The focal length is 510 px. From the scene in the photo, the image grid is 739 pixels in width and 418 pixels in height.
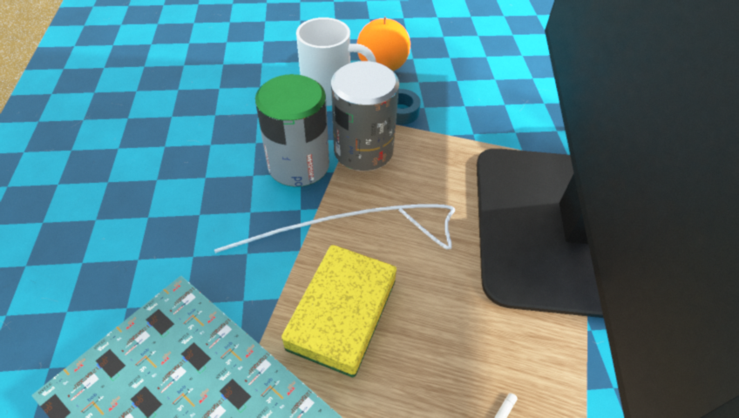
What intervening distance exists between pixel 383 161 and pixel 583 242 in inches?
9.47

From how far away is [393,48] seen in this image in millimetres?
690

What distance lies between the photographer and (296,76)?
553 mm

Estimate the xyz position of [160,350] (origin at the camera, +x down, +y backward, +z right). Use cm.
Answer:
(12.2, -44.0, -18.0)

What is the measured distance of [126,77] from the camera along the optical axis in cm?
71.9

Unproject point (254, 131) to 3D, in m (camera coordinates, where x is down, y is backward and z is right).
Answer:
(-0.099, -0.656, -0.147)

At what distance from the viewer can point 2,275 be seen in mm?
515

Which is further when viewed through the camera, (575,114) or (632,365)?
(575,114)

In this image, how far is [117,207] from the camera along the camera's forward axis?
22.55 inches

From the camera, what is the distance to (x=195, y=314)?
462mm

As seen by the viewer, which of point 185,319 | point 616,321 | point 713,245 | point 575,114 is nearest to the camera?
point 713,245

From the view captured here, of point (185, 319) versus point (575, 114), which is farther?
point (575, 114)

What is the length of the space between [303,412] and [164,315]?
0.514 ft

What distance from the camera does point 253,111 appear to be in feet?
2.23

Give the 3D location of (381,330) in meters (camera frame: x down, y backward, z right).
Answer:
(0.116, -0.488, 0.011)

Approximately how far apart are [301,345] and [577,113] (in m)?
0.35

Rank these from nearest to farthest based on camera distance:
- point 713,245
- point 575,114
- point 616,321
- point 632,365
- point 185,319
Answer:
point 713,245
point 632,365
point 616,321
point 185,319
point 575,114

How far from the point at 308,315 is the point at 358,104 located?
0.22m

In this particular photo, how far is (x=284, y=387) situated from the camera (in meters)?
0.42

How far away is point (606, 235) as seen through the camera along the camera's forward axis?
1.387 ft

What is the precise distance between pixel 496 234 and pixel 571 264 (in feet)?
0.27

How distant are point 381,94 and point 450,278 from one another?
205 millimetres

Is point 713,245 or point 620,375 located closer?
point 713,245
